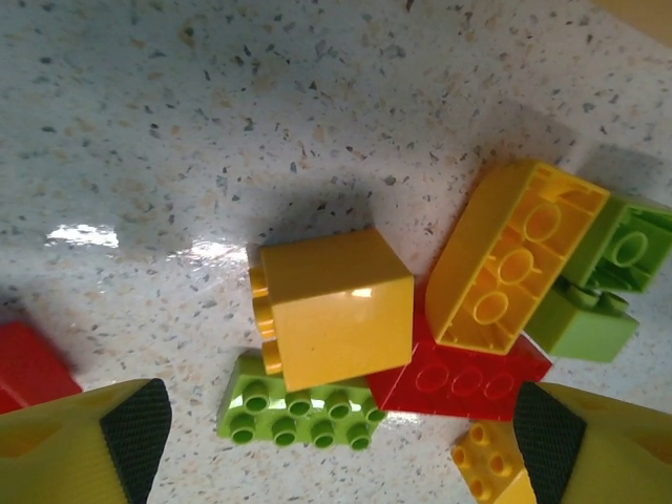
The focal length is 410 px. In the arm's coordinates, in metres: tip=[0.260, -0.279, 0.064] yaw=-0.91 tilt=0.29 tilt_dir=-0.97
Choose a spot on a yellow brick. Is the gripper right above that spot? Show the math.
Yellow brick: pixel (334, 307)
Going straight down, the gripper lands at: (320, 343)
Gap right in the picture ~ 0.004 m
Gap up in the picture ~ 0.011 m
Picture right, in the arm's axes = (cos(yaw), sin(yaw)) = (cos(-0.91), sin(-0.91)) = (0.614, -0.790)
Picture up, in the arm's axes = (-sin(yaw), cos(yaw)) = (0.790, 0.614)
Move = gap right * picture right + gap up * picture up = 0.004 * (0.614, -0.790) + 0.011 * (0.790, 0.614) = (0.011, 0.004) m
Goal = tip + move = (0.260, -0.279) + (0.011, 0.004) = (0.271, -0.275) m
Length of the move = sqrt(0.011**2 + 0.004**2) = 0.012 m
Lined up (within 0.02 m)? 0.012 < 0.02, so yes
